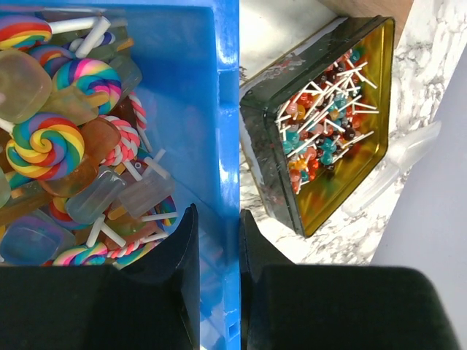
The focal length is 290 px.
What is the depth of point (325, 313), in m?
0.031
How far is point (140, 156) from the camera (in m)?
0.138
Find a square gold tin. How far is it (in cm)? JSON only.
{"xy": [339, 181], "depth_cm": 36.1}
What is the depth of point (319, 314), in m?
0.031
